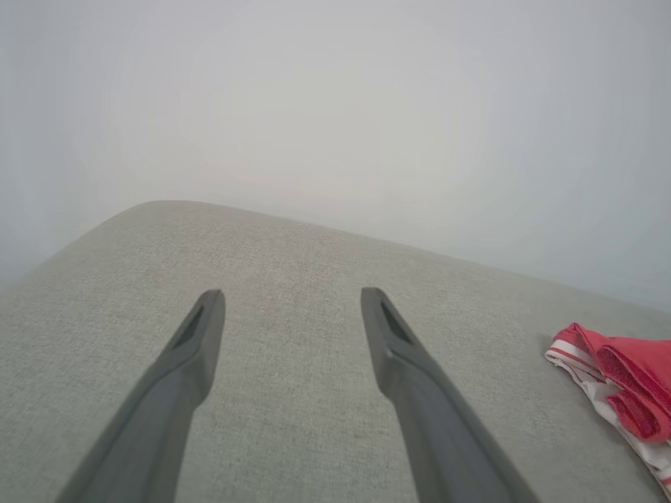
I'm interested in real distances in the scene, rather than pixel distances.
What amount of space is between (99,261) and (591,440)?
0.414m

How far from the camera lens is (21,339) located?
8.73 inches

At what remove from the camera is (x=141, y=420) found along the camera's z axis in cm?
6.3

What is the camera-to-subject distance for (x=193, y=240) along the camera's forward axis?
35.0cm

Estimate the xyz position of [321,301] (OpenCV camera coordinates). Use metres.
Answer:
(-0.013, 0.043, 0.297)

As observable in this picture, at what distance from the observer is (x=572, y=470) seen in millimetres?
220

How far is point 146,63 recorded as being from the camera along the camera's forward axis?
522 mm

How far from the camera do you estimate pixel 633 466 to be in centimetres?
23.0

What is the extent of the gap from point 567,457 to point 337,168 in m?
0.485

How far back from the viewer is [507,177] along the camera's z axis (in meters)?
0.598

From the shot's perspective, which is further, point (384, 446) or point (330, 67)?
point (330, 67)

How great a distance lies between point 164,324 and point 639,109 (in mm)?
699

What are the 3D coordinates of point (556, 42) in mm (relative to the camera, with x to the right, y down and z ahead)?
(305, -289, 489)

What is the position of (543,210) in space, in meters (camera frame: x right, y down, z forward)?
(0.356, -0.070, 0.626)

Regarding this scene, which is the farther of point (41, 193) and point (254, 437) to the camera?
point (41, 193)

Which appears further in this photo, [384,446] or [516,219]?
[516,219]

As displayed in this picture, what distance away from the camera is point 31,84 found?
543 mm

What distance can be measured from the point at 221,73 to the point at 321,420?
530mm

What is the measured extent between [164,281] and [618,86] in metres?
0.661

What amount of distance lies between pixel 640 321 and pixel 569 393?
17.1 centimetres

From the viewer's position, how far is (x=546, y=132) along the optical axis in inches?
21.98
